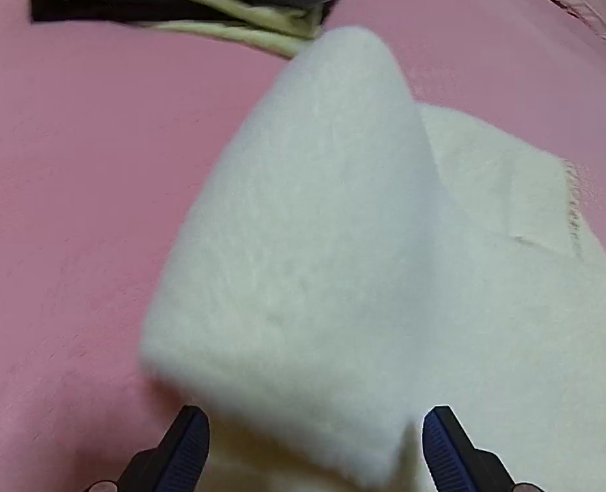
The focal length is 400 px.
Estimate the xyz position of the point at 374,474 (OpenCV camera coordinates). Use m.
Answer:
(0.024, 0.075, 0.115)

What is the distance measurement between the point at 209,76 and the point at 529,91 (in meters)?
0.35

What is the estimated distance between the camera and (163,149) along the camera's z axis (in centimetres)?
18.3

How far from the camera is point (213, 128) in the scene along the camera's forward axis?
19.9 cm

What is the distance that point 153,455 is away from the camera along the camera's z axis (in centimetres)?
7.9

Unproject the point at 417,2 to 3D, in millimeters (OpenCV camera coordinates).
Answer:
(131, -297, 402)

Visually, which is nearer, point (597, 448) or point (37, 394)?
point (37, 394)

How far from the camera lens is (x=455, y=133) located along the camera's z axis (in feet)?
0.79

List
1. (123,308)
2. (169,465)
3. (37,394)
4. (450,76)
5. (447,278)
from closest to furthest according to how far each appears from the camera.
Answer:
(169,465) → (37,394) → (123,308) → (447,278) → (450,76)

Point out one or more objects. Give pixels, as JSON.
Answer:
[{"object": "cardigan", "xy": [346, 262]}]

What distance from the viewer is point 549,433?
0.511 ft

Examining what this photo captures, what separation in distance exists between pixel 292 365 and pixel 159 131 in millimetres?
138

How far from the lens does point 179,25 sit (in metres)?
0.24

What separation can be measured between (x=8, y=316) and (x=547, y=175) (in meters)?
0.34

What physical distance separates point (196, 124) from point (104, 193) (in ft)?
0.20

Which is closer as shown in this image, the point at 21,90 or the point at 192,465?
the point at 192,465

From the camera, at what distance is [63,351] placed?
121 mm

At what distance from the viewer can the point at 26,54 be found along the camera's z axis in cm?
19.7
